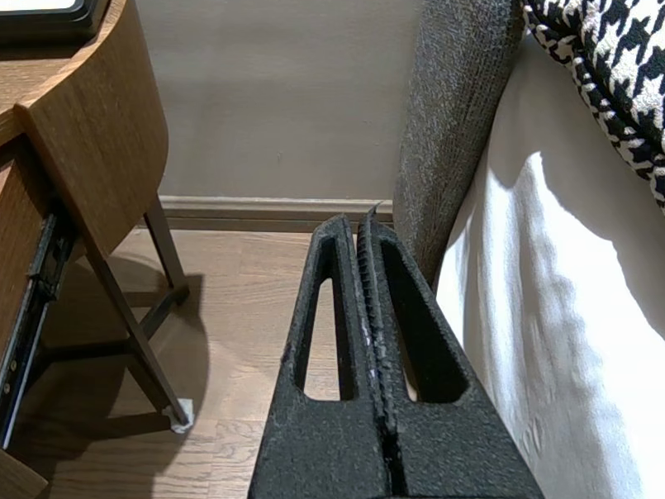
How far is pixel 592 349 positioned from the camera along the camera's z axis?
365mm

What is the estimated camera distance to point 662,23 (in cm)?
26.5

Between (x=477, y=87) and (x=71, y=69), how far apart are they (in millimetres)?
353

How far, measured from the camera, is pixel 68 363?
992mm

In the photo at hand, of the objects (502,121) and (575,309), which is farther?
(502,121)

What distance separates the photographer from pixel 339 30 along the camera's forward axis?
0.835 metres

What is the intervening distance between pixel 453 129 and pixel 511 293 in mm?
191

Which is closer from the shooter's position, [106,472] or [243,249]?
[106,472]

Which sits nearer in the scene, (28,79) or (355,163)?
(28,79)

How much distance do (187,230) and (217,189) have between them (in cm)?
14.7

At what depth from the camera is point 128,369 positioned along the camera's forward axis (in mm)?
995

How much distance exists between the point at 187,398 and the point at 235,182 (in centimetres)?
44.0

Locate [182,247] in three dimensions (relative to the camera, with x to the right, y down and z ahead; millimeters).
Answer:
(-334, -5, 1165)

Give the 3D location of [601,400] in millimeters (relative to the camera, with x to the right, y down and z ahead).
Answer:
(170, 96, 349)

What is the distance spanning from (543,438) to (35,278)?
0.405 m

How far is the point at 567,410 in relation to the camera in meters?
0.383

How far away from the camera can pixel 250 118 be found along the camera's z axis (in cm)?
96.5

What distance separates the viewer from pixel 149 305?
1.041 m

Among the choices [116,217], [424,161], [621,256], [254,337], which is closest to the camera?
[621,256]

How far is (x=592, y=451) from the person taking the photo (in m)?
0.351

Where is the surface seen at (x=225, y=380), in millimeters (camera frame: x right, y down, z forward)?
(-203, 247, 995)

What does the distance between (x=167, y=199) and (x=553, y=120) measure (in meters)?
0.862

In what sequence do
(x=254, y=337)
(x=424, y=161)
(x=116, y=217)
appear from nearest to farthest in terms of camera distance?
1. (x=116, y=217)
2. (x=424, y=161)
3. (x=254, y=337)
